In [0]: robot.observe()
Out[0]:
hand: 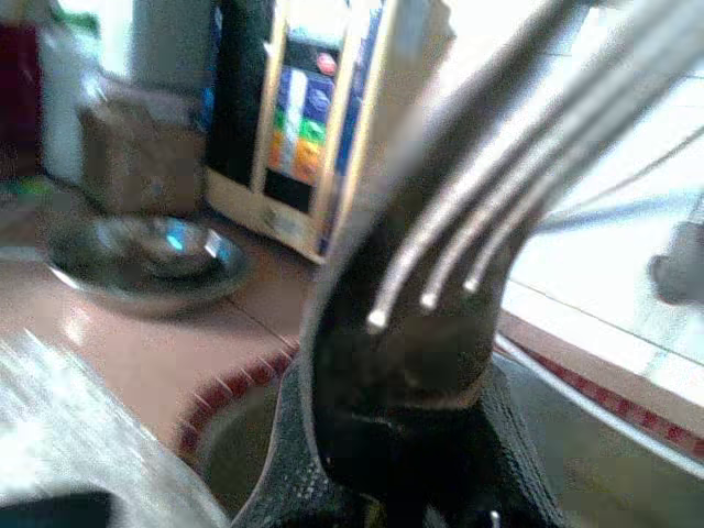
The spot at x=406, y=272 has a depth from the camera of 3.1 inches.
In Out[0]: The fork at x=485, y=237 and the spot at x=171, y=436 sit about 9.2 inches from each other.
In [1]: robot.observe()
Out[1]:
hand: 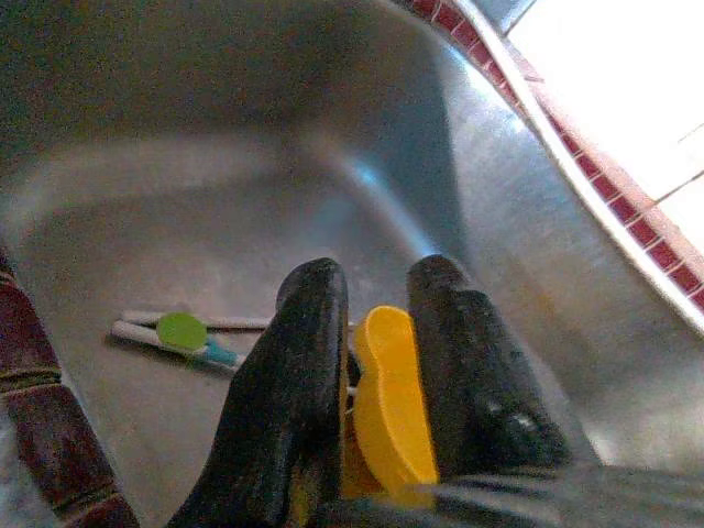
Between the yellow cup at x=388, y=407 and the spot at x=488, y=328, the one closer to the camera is the spot at x=488, y=328.
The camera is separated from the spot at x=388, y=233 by 15.0 inches.
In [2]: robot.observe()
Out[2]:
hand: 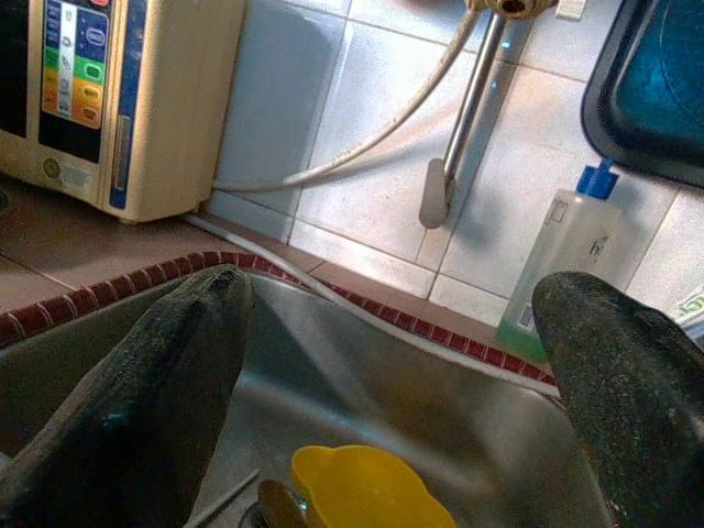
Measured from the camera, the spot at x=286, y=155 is 21.7 inches away.
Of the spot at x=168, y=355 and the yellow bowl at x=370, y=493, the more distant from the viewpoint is the yellow bowl at x=370, y=493.
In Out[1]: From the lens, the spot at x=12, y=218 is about 9.5 inches away.
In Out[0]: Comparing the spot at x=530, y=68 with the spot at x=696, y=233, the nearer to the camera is the spot at x=530, y=68.
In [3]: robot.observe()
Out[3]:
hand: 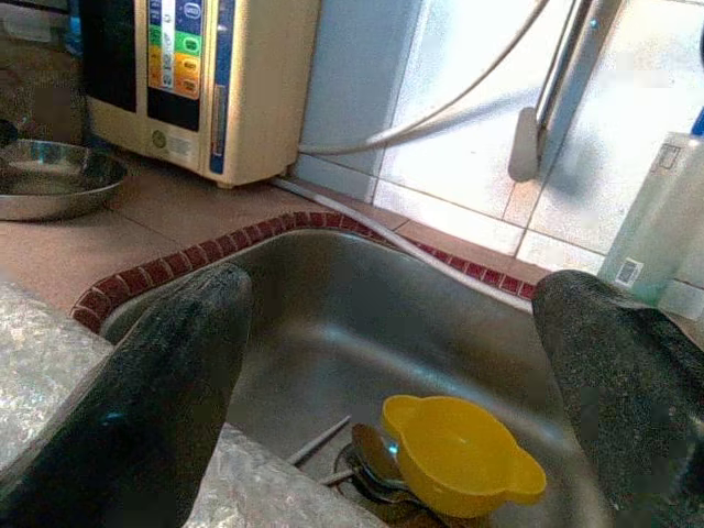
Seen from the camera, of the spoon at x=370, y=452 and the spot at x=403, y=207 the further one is the spot at x=403, y=207.
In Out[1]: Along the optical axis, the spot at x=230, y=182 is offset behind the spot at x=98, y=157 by 2.1 inches.
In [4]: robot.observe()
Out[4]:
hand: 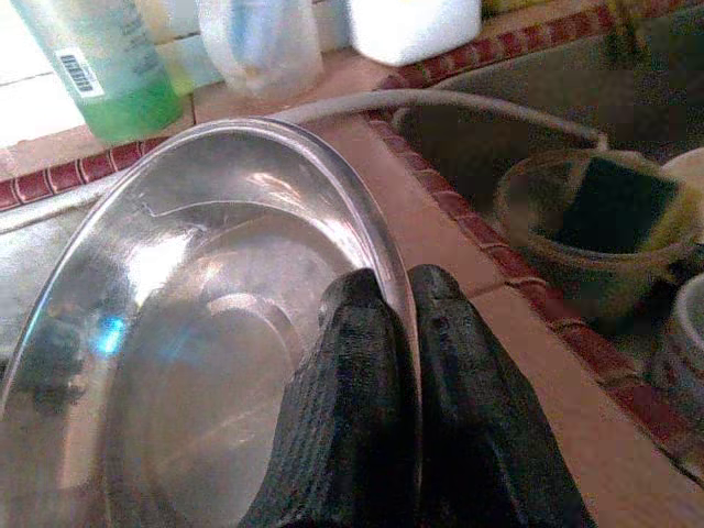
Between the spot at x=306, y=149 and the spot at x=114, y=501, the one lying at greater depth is the spot at x=114, y=501.
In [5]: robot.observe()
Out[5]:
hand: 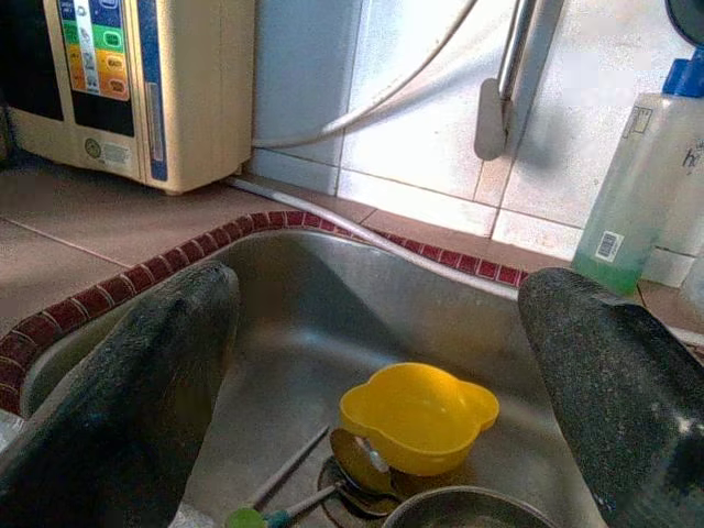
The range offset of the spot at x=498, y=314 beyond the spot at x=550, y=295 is 13.2 inches.
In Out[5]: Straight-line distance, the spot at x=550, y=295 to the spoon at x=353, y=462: 13.3 inches.
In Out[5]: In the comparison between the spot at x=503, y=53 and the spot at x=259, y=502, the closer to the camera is the spot at x=259, y=502.
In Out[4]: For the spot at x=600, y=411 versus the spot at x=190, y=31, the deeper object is the spot at x=190, y=31.
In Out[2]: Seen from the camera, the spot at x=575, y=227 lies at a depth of 16.5 inches.
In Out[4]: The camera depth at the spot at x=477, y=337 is 2.7 inches.
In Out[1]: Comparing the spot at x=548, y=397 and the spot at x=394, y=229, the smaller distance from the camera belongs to the spot at x=548, y=397.
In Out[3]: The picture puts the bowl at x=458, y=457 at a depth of 15.1 inches.
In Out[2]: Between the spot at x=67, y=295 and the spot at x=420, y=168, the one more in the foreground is the spot at x=67, y=295.
